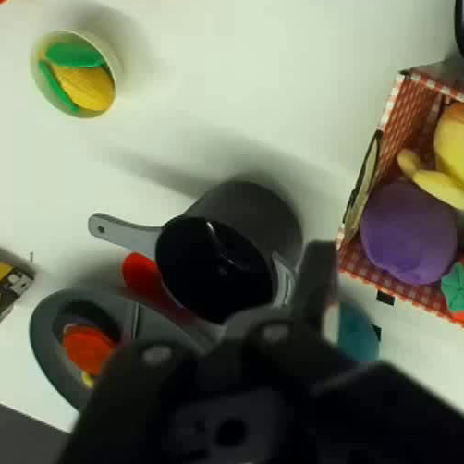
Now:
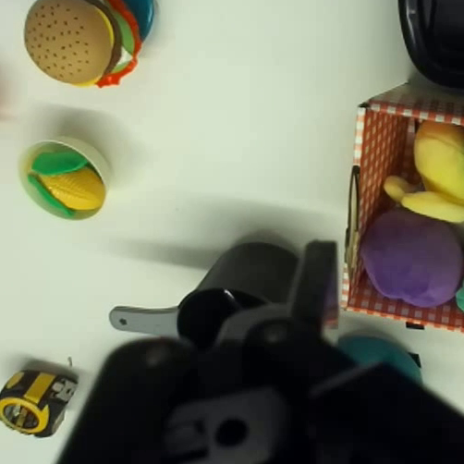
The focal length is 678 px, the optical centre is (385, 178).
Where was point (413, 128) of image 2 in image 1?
[438, 107]
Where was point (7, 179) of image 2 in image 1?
[17, 61]
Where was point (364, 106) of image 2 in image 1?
[404, 74]
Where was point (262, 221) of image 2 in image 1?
[262, 163]
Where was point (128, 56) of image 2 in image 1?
out of view
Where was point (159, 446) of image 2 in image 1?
on the gripper
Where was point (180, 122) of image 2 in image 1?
[207, 45]
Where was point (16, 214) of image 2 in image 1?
[14, 97]
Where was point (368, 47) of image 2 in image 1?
[414, 17]
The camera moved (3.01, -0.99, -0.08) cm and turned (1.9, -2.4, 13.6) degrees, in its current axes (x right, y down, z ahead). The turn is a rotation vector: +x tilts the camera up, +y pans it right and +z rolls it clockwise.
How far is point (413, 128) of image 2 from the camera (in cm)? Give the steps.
In image 1: (438, 107)
Lens distortion: small
Corrected for the turn = (438, 107) rotated by (-1.9, 2.4, -13.6) degrees = (451, 115)
Parallax in x = 451 - 413 = 38 px
Pixels from centre = 451 - 385 = 66 px
Depth = (focal length · move right - pixels from centre · move ahead) / parallax = (678 · 3.01 - 66 · (-0.08)) / 38 = (2040.78 - (-5.28)) / 38 = 2046.06 / 38 = 53.8 cm
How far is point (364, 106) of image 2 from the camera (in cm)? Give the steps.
In image 1: (404, 74)
Lens distortion: small
Corrected for the turn = (404, 74) rotated by (-1.9, 2.4, -13.6) degrees = (410, 92)
Parallax in x = 410 - 364 = 46 px
Pixels from centre = 410 - 385 = 25 px
Depth = (focal length · move right - pixels from centre · move ahead) / parallax = (678 · 3.01 - 25 · (-0.08)) / 46 = (2040.78 - (-2)) / 46 = 2042.78 / 46 = 44.4 cm
